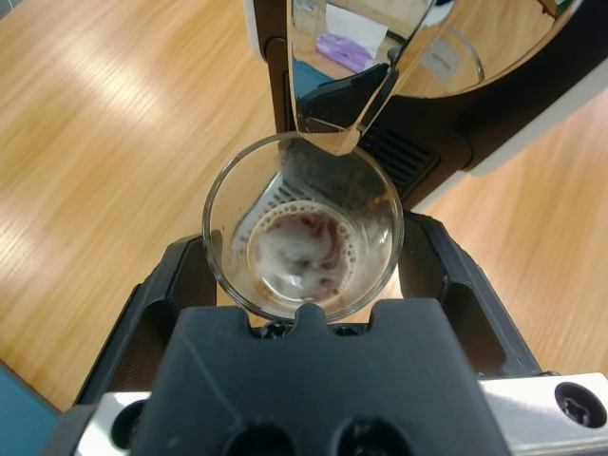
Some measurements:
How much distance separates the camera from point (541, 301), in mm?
About 205 mm.

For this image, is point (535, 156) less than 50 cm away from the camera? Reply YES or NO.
YES.

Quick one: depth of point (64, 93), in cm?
About 22.6 cm.

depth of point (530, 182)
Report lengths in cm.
About 22.6 cm.

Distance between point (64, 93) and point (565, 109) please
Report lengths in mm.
About 323 mm.

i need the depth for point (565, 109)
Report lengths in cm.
About 6.3 cm.

